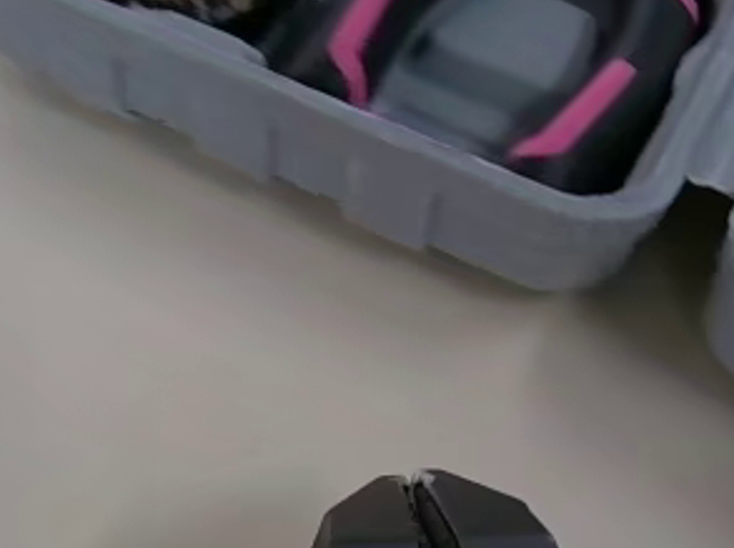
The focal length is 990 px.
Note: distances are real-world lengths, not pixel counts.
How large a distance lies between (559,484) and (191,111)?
7.1 cm

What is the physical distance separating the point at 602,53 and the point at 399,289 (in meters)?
0.052

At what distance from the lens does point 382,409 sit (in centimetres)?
12.2

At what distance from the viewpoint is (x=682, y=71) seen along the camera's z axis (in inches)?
5.96

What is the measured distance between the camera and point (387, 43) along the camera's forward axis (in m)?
0.150

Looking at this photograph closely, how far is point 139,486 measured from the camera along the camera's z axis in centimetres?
11.2

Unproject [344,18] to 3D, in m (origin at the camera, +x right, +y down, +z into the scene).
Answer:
(-0.003, -0.035, 0.144)

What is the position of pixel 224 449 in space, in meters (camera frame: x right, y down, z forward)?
(-0.017, 0.021, 0.116)

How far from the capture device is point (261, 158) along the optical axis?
5.44 inches

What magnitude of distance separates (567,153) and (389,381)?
38 mm

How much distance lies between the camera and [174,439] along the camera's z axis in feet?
0.382

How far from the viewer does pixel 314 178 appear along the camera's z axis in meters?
0.137

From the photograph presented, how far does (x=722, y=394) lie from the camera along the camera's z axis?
0.429 feet

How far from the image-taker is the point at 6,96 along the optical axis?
15.4 centimetres

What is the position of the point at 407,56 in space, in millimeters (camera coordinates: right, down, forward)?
(6, -33, 159)

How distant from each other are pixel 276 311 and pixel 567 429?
1.60 inches

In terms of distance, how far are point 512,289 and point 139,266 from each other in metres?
0.051

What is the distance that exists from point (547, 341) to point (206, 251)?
1.89 inches
